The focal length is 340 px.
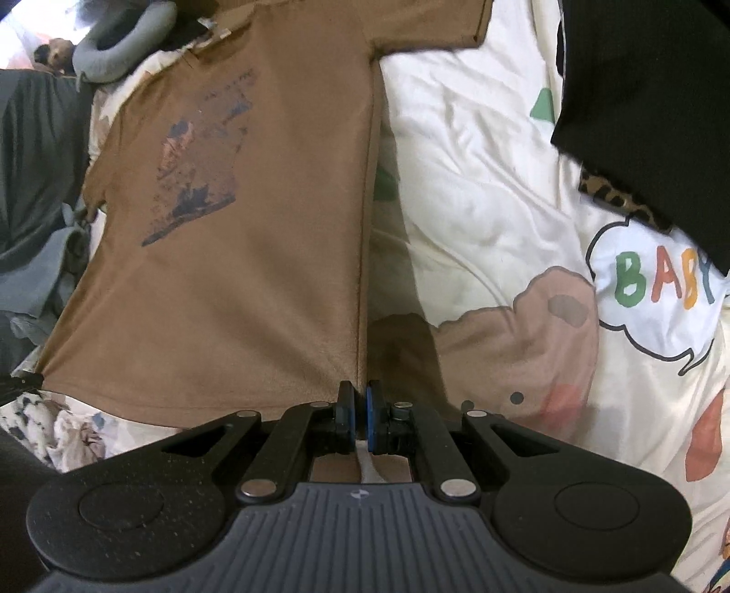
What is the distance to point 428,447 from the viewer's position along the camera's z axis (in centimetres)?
7.0

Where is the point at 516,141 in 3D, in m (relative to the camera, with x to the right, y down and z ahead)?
(0.141, -0.146, 0.252)

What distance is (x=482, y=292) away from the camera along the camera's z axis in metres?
0.26

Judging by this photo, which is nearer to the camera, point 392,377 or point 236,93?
point 392,377

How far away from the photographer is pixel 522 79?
25.1 cm

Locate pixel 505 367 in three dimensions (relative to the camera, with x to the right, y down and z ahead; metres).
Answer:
(0.116, 0.050, 0.247)

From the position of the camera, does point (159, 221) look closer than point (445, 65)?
No

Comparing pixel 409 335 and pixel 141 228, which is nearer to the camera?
pixel 409 335

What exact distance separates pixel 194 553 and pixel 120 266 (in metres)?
0.56

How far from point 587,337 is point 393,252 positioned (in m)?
0.18

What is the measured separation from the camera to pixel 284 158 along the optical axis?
341 mm

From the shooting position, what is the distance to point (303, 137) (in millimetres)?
336

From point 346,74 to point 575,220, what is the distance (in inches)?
11.55

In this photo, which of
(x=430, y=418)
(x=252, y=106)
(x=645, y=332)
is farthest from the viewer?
(x=252, y=106)

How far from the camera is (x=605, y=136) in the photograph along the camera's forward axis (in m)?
0.19

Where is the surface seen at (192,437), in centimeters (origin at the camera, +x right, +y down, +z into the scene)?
(-4.1, 3.3, 7.1)

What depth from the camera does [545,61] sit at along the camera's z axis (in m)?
0.23

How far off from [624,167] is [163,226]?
21.68 inches

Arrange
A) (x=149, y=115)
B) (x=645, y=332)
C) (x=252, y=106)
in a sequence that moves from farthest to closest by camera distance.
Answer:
(x=149, y=115), (x=252, y=106), (x=645, y=332)

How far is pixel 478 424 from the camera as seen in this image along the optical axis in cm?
8.0

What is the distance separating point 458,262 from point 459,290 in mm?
24

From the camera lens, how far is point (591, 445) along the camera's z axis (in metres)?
0.20

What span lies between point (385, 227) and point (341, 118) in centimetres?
13.7
